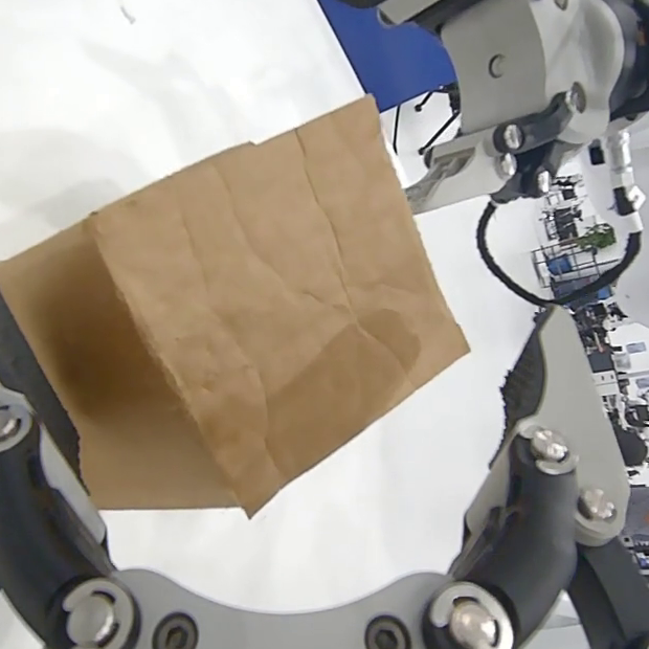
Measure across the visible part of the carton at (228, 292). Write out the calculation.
Physical size ~ 8.0 cm
Endpoints: (175, 173), (308, 470)
Size in the image = sqrt((308 - 175)**2 + (470 - 173)**2) = 325 px
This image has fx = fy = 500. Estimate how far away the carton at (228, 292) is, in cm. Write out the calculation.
Depth = focal length * physical size / size in the image = 500 * 8.0 / 325 = 12.3 cm
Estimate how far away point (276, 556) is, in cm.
25.0
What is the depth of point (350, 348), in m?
0.138
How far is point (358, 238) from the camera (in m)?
0.144
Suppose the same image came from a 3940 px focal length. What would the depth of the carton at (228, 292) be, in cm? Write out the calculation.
Depth = focal length * physical size / size in the image = 3940 * 8.0 / 325 = 97.0 cm
